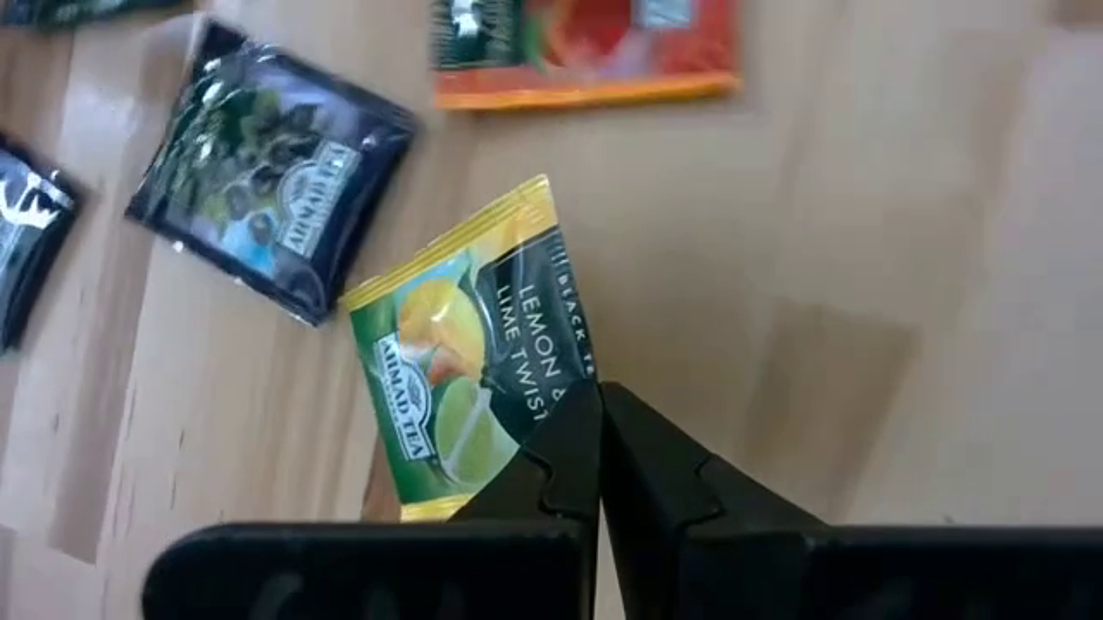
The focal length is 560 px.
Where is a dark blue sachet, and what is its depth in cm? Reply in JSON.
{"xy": [276, 173], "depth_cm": 16.0}
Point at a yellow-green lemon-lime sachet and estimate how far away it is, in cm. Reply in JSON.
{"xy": [459, 352], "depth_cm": 12.9}
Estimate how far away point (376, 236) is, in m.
0.155
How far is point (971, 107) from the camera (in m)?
0.123
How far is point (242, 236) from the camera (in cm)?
16.3
